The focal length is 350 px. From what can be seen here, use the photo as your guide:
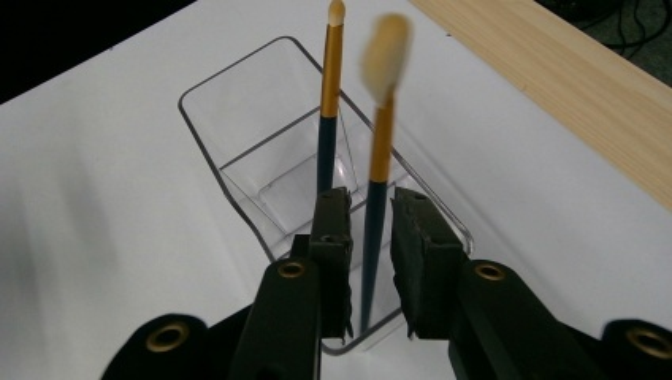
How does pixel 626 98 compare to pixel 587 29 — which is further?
pixel 587 29

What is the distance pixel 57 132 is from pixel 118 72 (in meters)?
0.07

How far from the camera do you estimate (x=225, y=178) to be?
140 millimetres

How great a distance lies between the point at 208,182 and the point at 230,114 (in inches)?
3.90

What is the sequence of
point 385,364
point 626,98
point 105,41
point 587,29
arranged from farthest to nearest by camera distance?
1. point 587,29
2. point 105,41
3. point 626,98
4. point 385,364

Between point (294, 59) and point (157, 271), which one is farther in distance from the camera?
point (157, 271)

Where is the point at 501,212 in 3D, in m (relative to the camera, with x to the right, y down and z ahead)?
(0.104, 0.015, 0.215)

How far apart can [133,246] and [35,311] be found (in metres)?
0.08

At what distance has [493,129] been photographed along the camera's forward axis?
24.2cm

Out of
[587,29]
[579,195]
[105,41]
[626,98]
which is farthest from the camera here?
[587,29]

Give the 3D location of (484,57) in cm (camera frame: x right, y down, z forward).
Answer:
(13.0, -11.6, 30.0)

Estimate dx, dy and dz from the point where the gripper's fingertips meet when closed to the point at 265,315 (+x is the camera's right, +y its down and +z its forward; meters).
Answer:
(-0.021, 0.015, -0.054)

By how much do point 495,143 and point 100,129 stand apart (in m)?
0.32

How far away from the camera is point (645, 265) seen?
0.19 meters

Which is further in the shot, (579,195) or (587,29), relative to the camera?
(587,29)

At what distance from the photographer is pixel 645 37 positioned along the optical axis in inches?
44.78

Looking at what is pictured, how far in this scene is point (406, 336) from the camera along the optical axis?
19.3cm

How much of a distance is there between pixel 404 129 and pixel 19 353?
29.9 centimetres

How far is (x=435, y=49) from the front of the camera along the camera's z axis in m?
0.28

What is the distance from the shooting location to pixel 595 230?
0.20 m

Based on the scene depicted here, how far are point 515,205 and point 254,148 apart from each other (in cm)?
16.7

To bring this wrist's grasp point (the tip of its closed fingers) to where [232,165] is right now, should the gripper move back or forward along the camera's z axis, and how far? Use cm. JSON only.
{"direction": "forward", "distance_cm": 2.9}

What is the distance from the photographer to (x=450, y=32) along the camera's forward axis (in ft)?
1.04

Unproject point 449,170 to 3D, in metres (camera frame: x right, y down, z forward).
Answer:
(0.077, -0.013, 0.233)

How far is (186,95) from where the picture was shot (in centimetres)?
15.4

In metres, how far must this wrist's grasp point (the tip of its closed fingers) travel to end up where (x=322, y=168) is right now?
0.05

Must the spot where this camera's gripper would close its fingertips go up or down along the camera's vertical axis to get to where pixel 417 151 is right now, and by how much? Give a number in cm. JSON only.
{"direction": "up", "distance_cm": 3.4}
